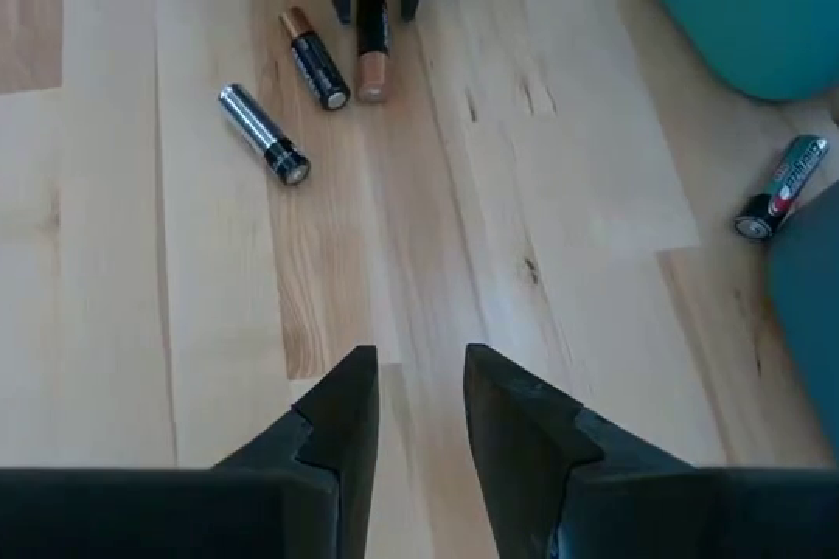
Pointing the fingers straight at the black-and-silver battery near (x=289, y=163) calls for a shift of 4.3cm to the left and 3.1cm up.
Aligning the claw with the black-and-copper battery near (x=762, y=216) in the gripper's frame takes 14.4cm to the right and 1.2cm up.
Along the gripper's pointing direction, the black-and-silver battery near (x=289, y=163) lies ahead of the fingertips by 11.1cm.
